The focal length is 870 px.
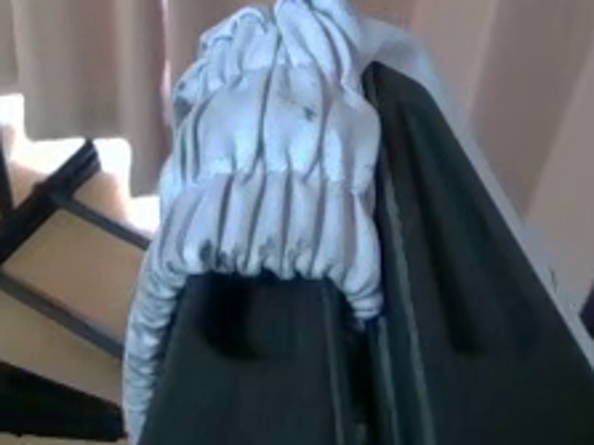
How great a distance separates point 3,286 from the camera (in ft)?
3.69

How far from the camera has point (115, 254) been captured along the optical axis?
116.8cm

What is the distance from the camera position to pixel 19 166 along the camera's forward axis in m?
1.26

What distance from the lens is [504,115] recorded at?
3.184ft

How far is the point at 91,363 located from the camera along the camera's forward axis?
1.07 meters

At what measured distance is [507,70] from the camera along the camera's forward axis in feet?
3.03

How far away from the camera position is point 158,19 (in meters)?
1.05

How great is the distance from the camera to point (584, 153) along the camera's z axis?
96.7 cm
